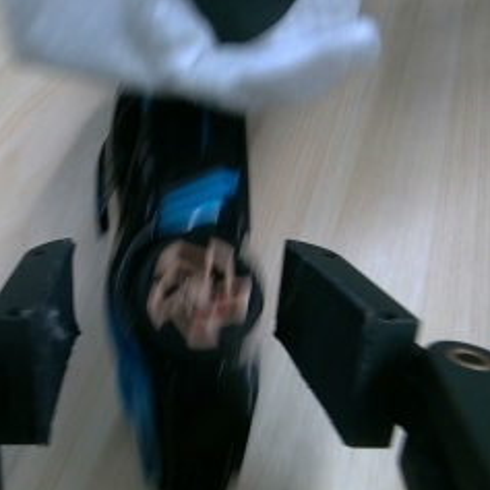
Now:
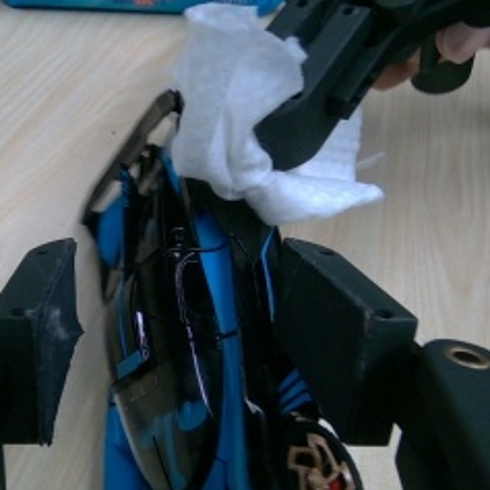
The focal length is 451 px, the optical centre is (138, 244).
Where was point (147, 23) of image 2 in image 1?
out of view
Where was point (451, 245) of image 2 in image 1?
out of view
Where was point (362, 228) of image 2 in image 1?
[428, 101]
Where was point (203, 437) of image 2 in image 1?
moved
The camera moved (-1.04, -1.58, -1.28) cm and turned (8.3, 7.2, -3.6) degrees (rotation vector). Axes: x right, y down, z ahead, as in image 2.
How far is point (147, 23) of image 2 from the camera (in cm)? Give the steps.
In image 1: out of view, so can't triangulate
Depth by eye ≈ 30.4 cm
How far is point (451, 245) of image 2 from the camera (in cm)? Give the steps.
In image 1: out of view, so can't triangulate
Depth by eye ≈ 20.9 cm
